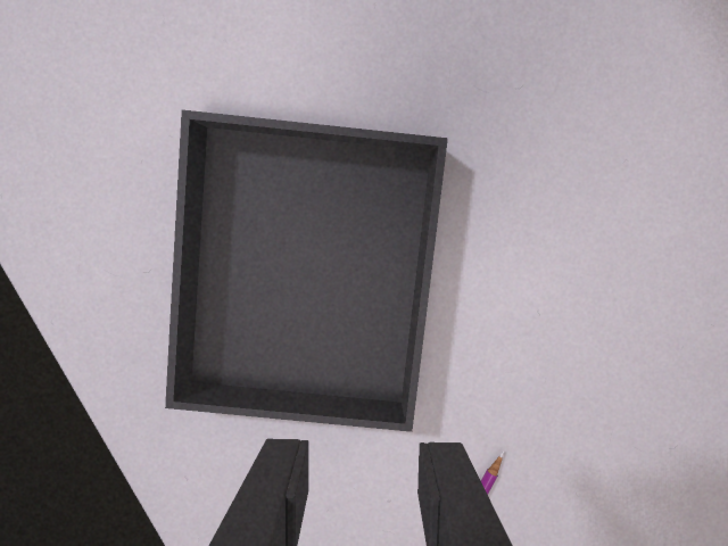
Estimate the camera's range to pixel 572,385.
Roughly 35.0 centimeters.
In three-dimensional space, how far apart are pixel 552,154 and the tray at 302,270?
Roughly 17.1 centimeters.
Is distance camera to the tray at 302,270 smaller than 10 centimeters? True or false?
False.
